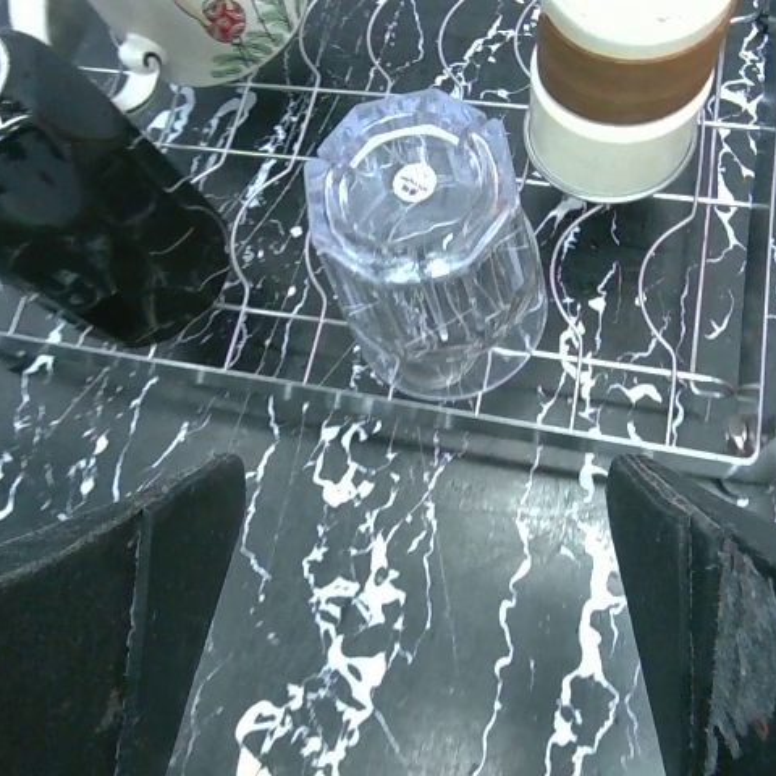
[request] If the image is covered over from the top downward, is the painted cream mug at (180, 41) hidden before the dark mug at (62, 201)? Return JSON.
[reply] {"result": "yes"}
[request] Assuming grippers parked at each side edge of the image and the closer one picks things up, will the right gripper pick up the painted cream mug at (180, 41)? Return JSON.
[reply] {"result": "no"}
